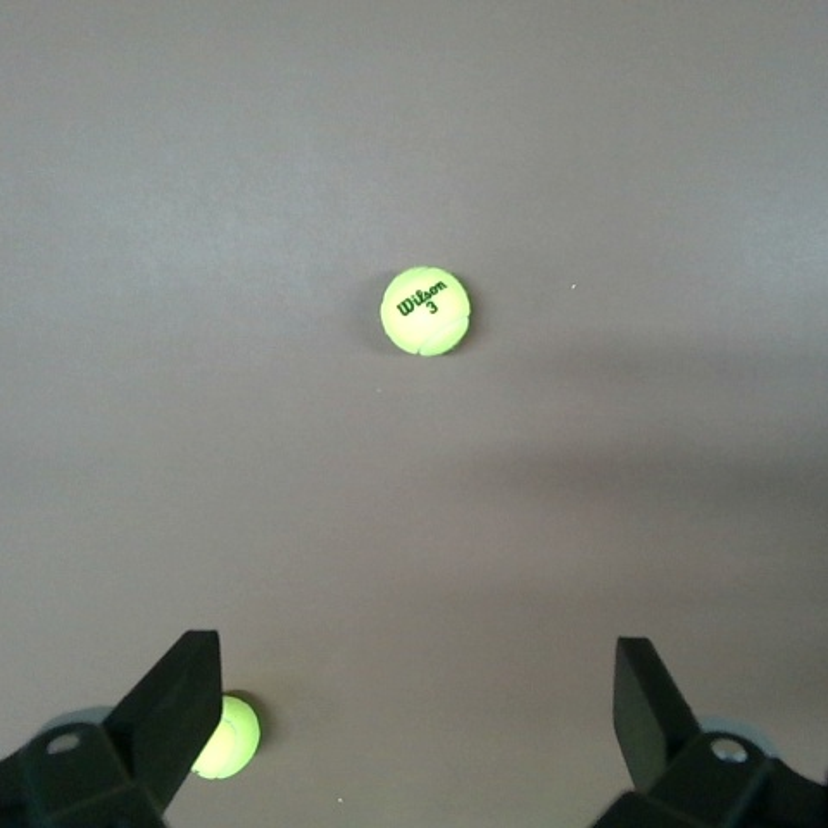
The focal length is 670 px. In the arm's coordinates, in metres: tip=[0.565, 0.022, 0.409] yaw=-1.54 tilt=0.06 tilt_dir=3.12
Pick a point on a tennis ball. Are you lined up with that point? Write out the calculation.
Tennis ball: at (426, 306)
Where the gripper would land: (450, 421)
Gap right in the picture ≈ -0.015 m
Gap up in the picture ≈ 0.097 m
Picture right, in the arm's axes = (cos(yaw), sin(yaw)) = (cos(-1.54), sin(-1.54)) = (0.031, -1.000)
Picture up, in the arm's axes = (-sin(yaw), cos(yaw)) = (1.000, 0.031)
Move = gap right * picture right + gap up * picture up = -0.015 * (0.031, -1.000) + 0.097 * (1.000, 0.031) = (0.097, 0.018) m
New position = tip + move = (0.565, 0.022) + (0.097, 0.018) = (0.662, 0.040) m
Length of the move = sqrt(0.097^2 + 0.018^2) = 0.099 m
Lined up (within 0.02 m)? 0.099 >= 0.02, so no
